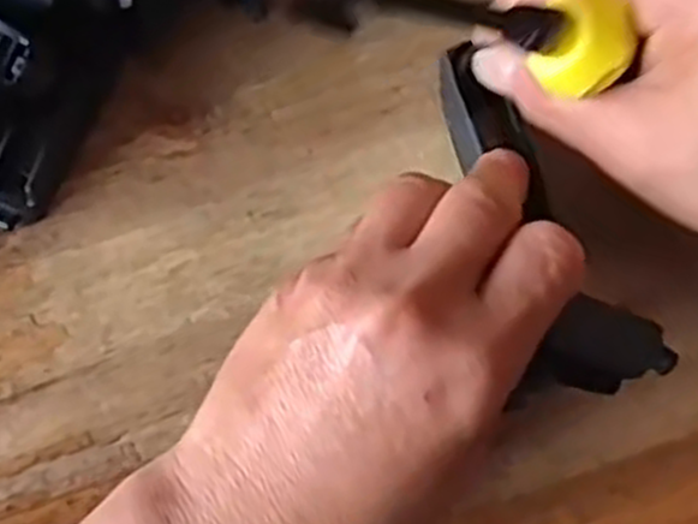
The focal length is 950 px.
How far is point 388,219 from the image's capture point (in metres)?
0.242

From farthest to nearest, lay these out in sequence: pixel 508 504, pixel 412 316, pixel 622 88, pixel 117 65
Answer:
pixel 117 65, pixel 508 504, pixel 622 88, pixel 412 316

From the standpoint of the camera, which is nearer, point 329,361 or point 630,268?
point 329,361

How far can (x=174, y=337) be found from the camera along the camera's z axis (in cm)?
28.2

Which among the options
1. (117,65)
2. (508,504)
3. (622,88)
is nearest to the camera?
(622,88)

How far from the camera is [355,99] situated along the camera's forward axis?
313 millimetres

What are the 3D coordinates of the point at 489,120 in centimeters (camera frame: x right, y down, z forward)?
(4.1, -4.3, 29.3)

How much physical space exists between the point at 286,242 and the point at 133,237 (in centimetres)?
4.8

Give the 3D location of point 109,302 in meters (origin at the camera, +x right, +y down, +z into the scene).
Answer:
(-0.073, 0.012, 0.284)

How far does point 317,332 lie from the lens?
0.223 meters

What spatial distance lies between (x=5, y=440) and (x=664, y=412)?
7.48 inches

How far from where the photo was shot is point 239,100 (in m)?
0.311

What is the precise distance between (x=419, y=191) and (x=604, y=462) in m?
0.098

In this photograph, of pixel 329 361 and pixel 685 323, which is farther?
pixel 685 323

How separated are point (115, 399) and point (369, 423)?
0.093m

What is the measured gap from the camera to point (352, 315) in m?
0.218

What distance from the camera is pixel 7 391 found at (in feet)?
0.891

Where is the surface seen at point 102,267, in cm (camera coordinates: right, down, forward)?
(-7.6, 0.2, 28.8)

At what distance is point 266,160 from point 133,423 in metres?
0.093

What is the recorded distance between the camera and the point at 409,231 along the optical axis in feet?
0.783

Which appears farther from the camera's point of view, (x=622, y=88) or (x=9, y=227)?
(x=9, y=227)

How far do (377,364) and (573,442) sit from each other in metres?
0.093

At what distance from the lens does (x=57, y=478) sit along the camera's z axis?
26.4 centimetres
